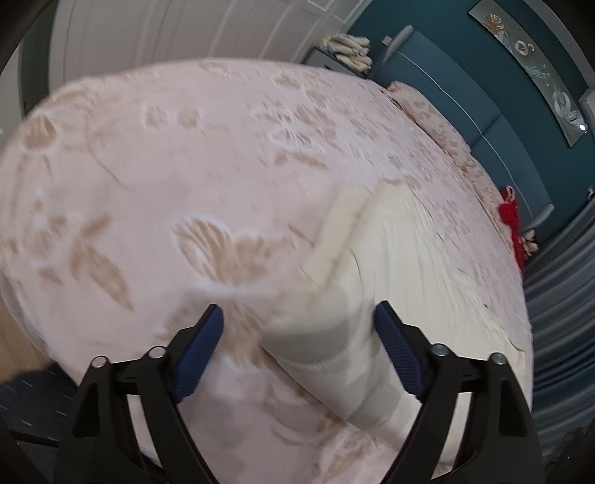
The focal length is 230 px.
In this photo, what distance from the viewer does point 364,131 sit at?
1.448ft

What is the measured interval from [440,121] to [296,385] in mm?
1527

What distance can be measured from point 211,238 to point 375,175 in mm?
290

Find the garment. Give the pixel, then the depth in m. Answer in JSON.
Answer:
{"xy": [335, 335], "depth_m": 0.107}

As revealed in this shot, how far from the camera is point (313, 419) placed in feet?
0.382

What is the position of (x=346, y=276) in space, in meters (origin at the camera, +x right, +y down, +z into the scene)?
(0.026, 0.019, 0.121)

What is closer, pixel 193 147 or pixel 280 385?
pixel 280 385

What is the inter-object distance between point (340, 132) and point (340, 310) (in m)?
0.345

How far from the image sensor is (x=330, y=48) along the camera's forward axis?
50.15 inches

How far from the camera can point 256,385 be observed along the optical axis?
0.114 meters

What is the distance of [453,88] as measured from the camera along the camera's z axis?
3.553 ft

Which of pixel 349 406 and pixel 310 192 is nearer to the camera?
pixel 349 406

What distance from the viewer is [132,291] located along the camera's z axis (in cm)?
10.2

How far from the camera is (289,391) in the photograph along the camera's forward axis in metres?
0.121

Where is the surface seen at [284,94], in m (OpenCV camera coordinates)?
(-0.023, -0.257, 0.340)

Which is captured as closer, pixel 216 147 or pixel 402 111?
pixel 216 147

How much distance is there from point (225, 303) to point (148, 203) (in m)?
0.086

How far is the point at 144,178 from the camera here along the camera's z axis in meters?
0.138
